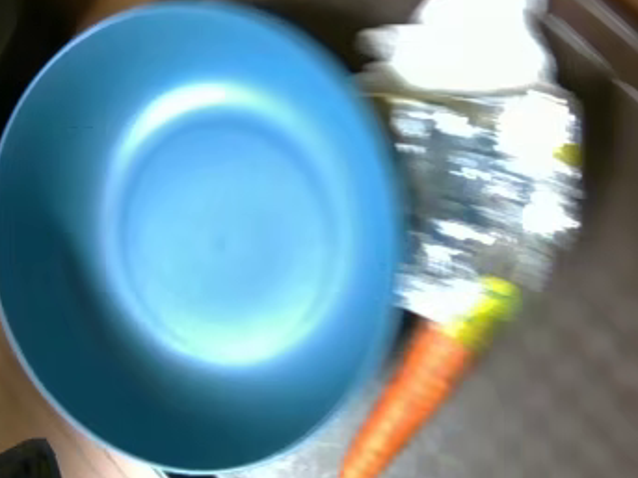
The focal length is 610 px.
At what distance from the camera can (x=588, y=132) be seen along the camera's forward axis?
0.25m

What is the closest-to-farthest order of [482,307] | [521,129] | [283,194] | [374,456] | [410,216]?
[482,307], [521,129], [410,216], [374,456], [283,194]

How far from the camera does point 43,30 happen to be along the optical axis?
0.33 meters

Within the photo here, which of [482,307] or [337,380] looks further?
[337,380]

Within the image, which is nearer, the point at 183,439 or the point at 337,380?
the point at 337,380

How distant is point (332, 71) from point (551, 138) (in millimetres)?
85

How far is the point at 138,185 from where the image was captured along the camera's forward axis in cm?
31.2

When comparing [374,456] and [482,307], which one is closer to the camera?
[482,307]

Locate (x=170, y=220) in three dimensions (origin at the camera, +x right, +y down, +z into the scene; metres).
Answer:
(-0.075, -0.009, 0.310)

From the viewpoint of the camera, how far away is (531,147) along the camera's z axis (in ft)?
0.71

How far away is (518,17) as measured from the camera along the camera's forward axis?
9.43 inches

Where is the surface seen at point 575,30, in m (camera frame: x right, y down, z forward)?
(0.107, -0.086, 0.250)

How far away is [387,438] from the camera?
10.44 inches

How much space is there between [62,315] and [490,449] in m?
0.22

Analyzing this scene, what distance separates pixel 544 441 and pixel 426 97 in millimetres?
159

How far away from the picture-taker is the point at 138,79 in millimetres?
288

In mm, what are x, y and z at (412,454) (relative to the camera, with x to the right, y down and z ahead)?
(45, 103, 282)

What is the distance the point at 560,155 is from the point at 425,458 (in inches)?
6.09

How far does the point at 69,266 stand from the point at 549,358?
243 millimetres

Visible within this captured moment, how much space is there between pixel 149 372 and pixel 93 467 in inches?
3.10

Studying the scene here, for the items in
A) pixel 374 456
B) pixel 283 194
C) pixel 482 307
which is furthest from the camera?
pixel 283 194

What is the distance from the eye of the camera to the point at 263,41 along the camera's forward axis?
0.25 metres

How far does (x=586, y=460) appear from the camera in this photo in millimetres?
257
